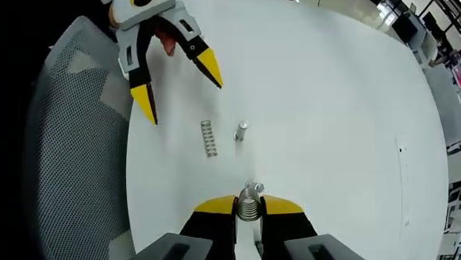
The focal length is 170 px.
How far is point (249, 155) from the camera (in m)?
0.243
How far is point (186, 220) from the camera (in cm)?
20.1
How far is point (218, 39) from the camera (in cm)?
31.5
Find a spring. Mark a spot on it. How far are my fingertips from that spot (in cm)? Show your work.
Where the fingertips would meet: pixel (247, 202), depth ≈ 12.5 cm
Spring: pixel (209, 140), depth ≈ 24.1 cm
Ahead = object depth - fingertip depth = 24.1 - 12.5 = 11.6 cm
Right of the fingertips ≈ -5.2 cm
Down from the fingertips ≈ -3.9 cm
Total distance = √(ahead² + right² + down²) = √(11.6² + (-5.2)² + (-3.9)²) = 13.3 cm
